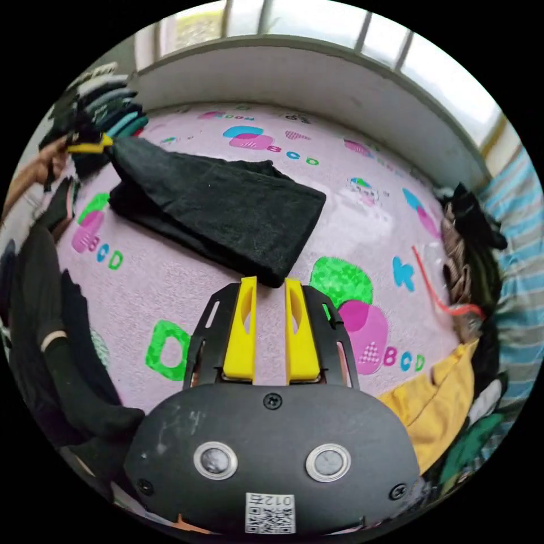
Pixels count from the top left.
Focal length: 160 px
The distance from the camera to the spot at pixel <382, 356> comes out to 316 mm.
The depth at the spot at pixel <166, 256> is 315 mm.
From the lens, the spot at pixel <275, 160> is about 478 mm away.
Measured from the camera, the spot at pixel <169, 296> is 291 mm away.
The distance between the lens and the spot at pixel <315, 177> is 475 mm.
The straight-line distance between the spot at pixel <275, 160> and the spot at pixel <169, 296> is 539 mm.
